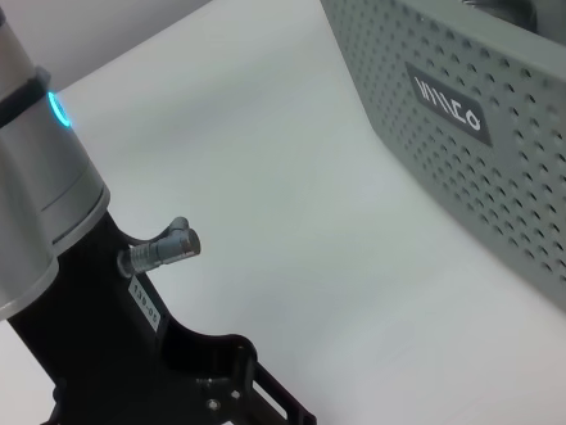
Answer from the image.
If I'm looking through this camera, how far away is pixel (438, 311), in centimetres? 37.0
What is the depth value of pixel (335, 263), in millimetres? 417
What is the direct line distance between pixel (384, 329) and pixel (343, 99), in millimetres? 198
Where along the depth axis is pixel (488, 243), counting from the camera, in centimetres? 36.8
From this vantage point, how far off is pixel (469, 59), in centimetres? 27.6
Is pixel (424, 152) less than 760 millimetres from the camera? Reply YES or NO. YES.
